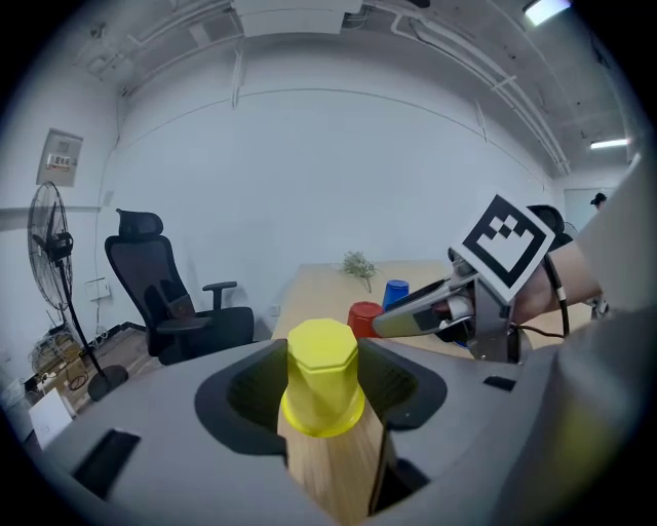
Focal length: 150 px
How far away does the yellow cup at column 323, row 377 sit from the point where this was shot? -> Roughly 9.5 centimetres
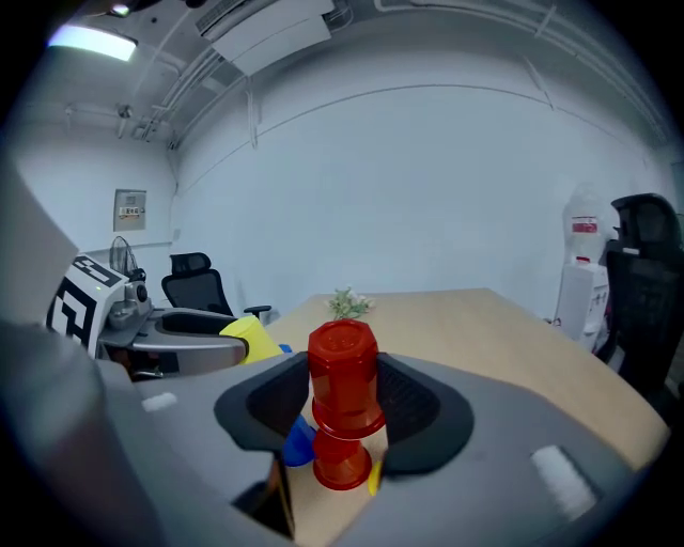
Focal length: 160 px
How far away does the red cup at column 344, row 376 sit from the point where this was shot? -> Roughly 9.6 centimetres
